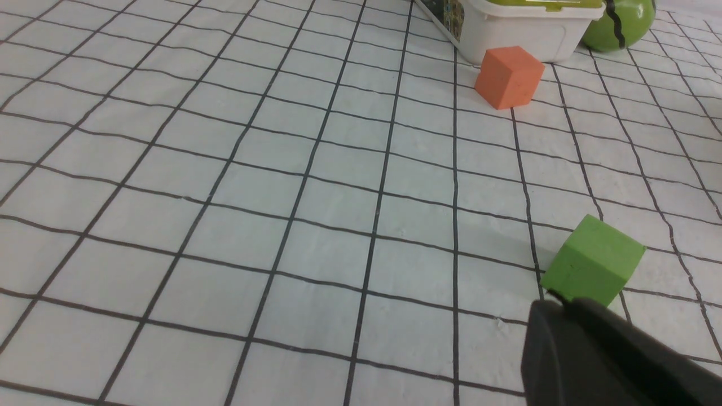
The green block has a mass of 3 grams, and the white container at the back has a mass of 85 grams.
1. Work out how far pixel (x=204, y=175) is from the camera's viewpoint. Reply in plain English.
11.7 inches or so.
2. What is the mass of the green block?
3 grams
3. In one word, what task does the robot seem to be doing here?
Grasping
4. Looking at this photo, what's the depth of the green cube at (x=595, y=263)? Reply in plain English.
Its depth is about 10.0 inches.
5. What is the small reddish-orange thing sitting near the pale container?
It is a small orange block shaped like a cube.
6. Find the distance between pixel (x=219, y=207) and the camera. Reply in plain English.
That's 11.0 inches.
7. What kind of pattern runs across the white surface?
A grid of dark lines
